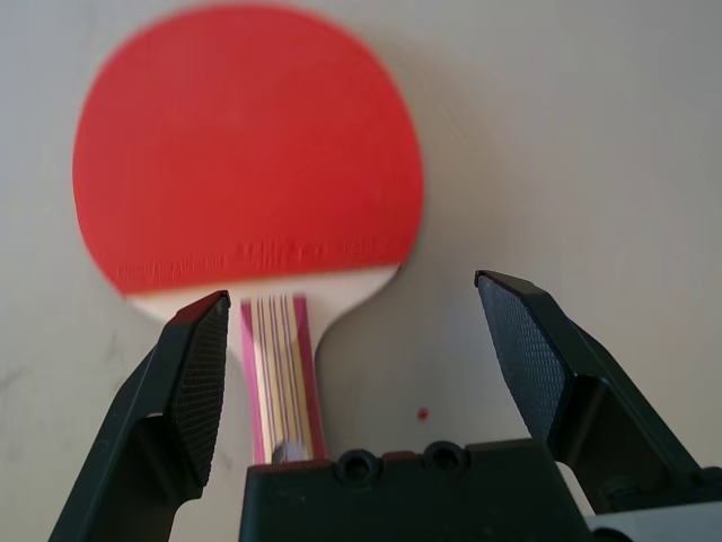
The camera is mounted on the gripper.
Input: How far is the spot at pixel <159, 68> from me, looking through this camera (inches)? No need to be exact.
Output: 8
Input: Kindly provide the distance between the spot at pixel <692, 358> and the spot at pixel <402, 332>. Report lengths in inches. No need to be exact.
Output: 5
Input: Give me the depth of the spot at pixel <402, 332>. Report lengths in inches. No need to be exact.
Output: 7
